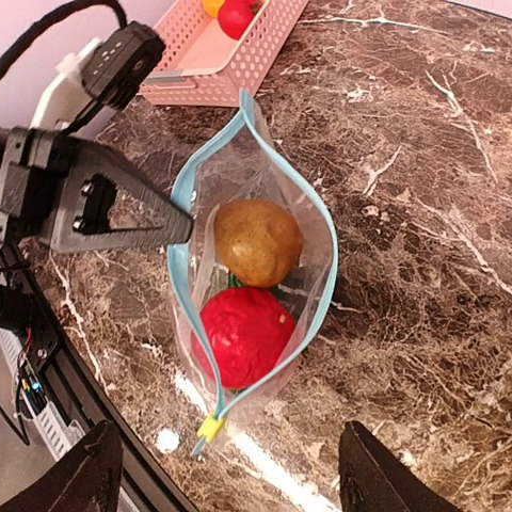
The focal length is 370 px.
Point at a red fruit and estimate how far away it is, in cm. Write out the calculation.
Position in the image: (250, 328)
Opposite edges: (237, 288), (265, 373)
Size in pixels = √((265 − 237)² + (373 − 288)²) = 89 px
Actual size ≈ 6.0 cm
Depth = focal length × actual size / size in pixels = 370 × 6.0 / 89 = 24.9 cm
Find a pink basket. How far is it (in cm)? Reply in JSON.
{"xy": [216, 82], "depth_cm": 41.7}
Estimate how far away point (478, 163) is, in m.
0.294
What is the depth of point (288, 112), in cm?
42.2
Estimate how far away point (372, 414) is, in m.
0.265
